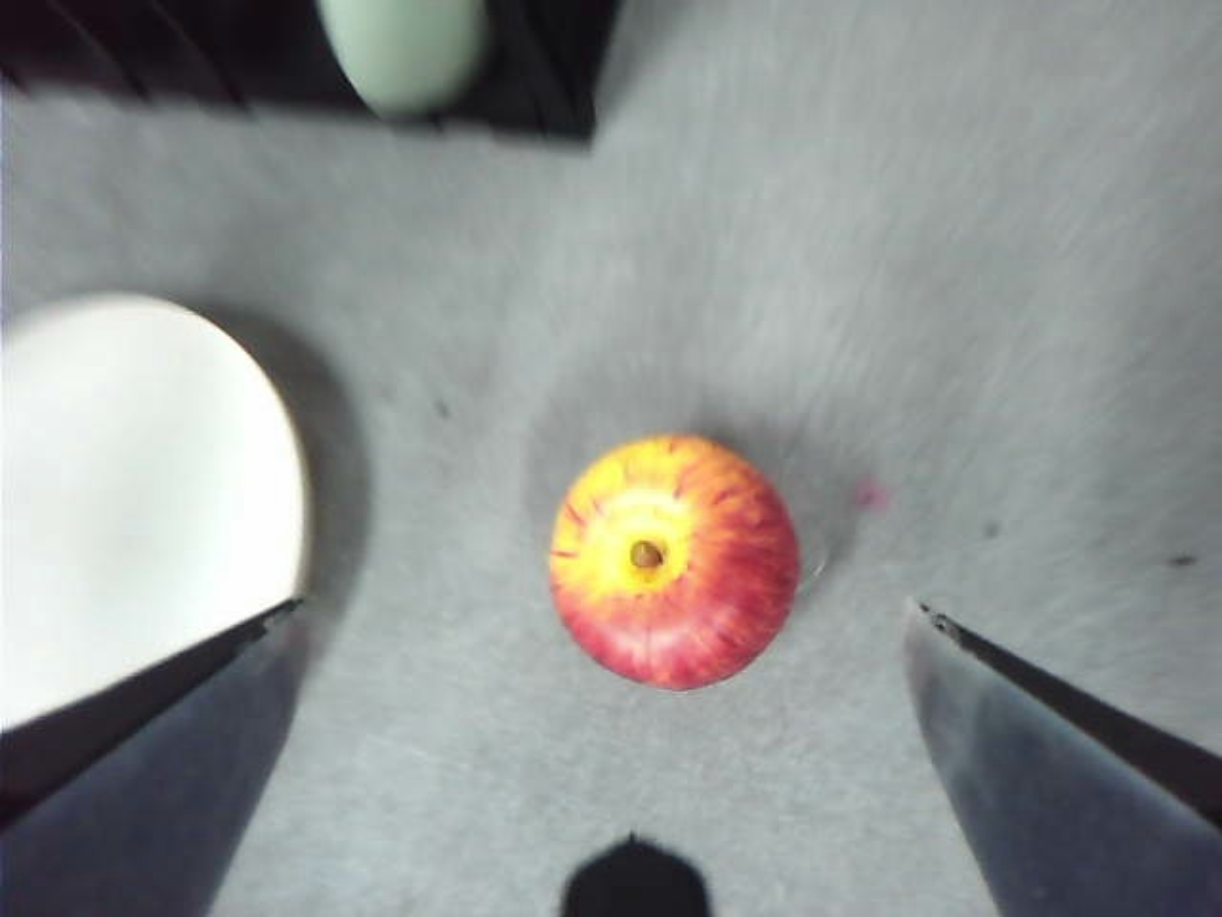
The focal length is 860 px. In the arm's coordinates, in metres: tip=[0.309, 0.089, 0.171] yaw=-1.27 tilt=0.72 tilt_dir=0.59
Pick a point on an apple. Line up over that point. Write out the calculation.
Apple: pixel (673, 558)
Going straight down, the gripper lands at: (713, 667)
Offset right in the picture: about -0.009 m
Offset up in the picture: about 0.028 m
Picture right, in the arm's axes = (cos(yaw), sin(yaw)) = (cos(-1.27), sin(-1.27)) = (0.296, -0.955)
Picture up, in the arm's axes = (-sin(yaw), cos(yaw)) = (0.955, 0.296)
Move = offset right * picture right + offset up * picture up = -0.009 * (0.296, -0.955) + 0.028 * (0.955, 0.296) = (0.024, 0.017) m
New position = tip + move = (0.309, 0.089) + (0.024, 0.017) = (0.333, 0.106) m
Distance to move = sqrt(0.024^2 + 0.017^2) = 0.029 m
Lined up before the move (within 0.02 m)? 0.029 >= 0.02, so no
